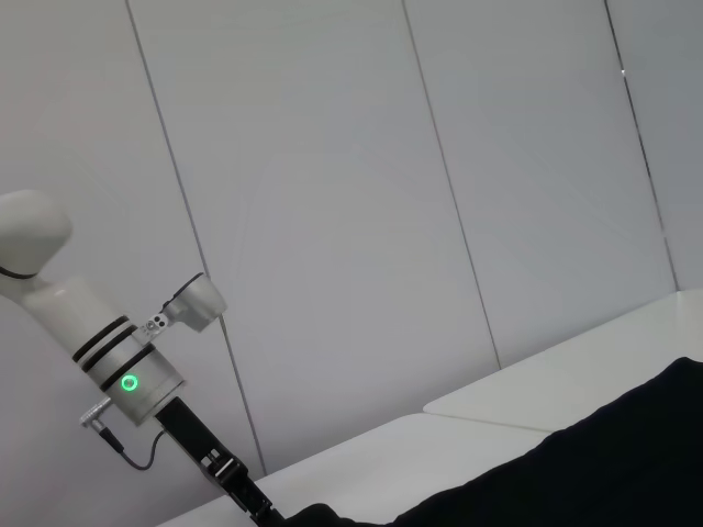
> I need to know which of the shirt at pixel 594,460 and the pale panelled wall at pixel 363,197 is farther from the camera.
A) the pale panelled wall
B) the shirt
A
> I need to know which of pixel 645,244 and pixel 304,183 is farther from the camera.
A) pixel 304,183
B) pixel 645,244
B
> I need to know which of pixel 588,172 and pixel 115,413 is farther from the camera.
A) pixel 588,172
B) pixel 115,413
A
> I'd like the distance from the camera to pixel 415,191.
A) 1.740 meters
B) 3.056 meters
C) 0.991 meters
C
